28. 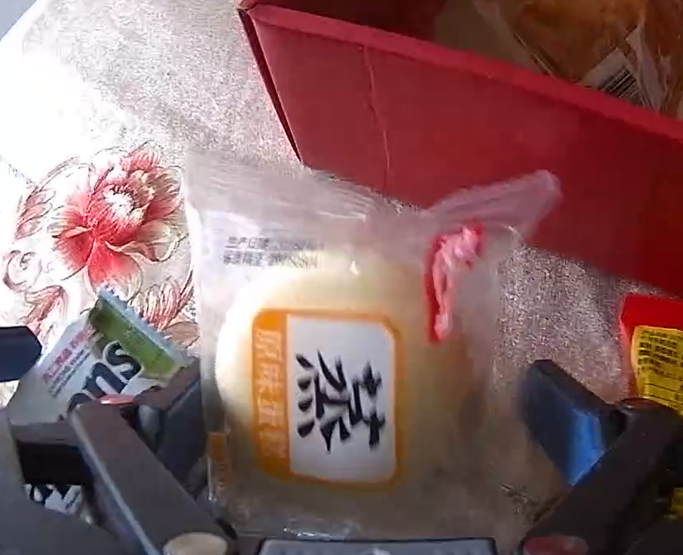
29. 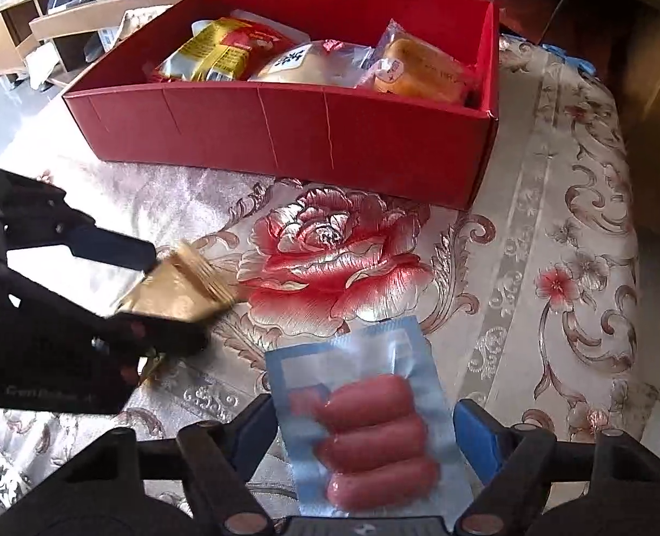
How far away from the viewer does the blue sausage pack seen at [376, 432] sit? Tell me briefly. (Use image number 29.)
Maybe 0.13 m.
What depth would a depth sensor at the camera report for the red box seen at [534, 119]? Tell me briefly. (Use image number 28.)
Somewhere near 0.12 m.
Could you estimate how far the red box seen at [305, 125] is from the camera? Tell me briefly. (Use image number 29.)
Roughly 0.20 m.
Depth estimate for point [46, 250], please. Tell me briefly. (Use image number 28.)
Looks like 0.20 m.
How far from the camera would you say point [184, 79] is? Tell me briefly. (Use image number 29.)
Depth: 0.24 m.
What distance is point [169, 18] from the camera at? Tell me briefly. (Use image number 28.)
Roughly 0.23 m from the viewpoint.
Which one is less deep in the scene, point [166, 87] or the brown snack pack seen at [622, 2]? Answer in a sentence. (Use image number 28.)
The brown snack pack seen at [622, 2] is closest.
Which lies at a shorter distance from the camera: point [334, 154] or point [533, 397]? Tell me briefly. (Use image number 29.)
Point [533, 397], by the look of it.
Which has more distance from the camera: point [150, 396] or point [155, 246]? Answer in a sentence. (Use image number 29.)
Point [155, 246] is further.
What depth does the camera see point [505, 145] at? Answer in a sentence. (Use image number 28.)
Point [505, 145] sits about 0.13 m away.
